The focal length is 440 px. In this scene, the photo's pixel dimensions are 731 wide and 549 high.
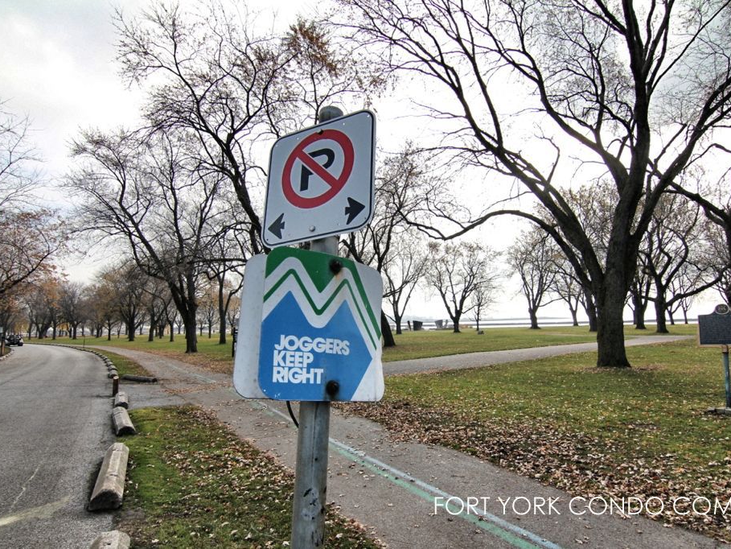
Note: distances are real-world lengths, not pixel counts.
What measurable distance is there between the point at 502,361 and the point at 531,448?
499 inches

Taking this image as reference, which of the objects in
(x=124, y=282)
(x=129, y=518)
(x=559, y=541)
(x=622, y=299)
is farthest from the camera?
(x=124, y=282)

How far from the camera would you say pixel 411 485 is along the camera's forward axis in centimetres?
474

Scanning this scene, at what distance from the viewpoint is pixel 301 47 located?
53.3ft

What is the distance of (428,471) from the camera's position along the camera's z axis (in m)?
5.20

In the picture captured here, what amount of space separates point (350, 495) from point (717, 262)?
42.2 m

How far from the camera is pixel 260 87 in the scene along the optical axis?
58.9 ft

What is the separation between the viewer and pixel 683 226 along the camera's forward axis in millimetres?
31795

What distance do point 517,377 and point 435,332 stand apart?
43583 millimetres

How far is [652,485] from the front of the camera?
4442mm

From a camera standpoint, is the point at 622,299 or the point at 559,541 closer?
the point at 559,541

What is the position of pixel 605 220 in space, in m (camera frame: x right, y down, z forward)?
(11.88, -2.65, 21.24)

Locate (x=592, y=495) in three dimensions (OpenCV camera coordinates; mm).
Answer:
(2285, 2224, 4322)

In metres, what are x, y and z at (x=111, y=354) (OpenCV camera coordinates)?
(-17.20, 5.42, 30.03)

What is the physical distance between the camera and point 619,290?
13.3 meters

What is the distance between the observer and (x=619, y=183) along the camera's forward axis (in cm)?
1414

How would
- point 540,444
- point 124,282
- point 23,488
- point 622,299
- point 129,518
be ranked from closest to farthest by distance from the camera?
1. point 129,518
2. point 23,488
3. point 540,444
4. point 622,299
5. point 124,282

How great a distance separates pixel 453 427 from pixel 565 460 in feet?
6.76

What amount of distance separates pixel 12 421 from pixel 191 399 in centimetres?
344

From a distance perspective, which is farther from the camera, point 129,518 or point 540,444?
point 540,444

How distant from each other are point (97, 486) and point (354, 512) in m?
2.67

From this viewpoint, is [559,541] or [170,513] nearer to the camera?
[559,541]

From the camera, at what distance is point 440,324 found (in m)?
76.0
